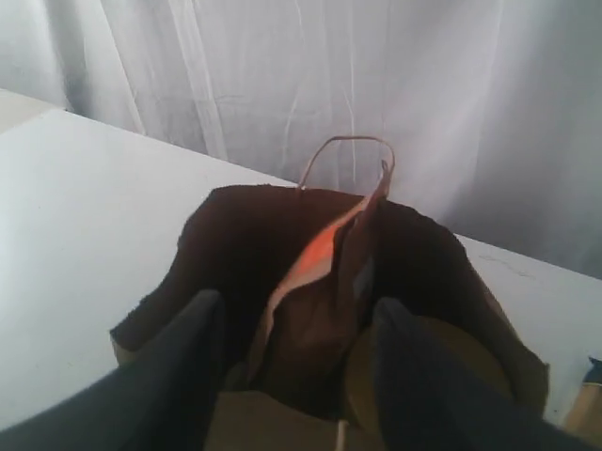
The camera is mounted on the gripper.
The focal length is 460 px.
### the depth at the spot at (x=418, y=408)?
8.0 centimeters.

### the depth at the spot at (x=30, y=112)?
114.4 centimeters.

### the depth at the spot at (x=332, y=175)?
88.0 centimeters.

### the depth at the spot at (x=340, y=178)?
87.5 centimeters.

### the depth at the spot at (x=408, y=434)?
8.5 centimeters.

### the depth at the spot at (x=391, y=345)?
9.7 centimeters.

### Work out how far the spot at (x=396, y=118) is from the camera's viewpoint.
73.3 centimeters.

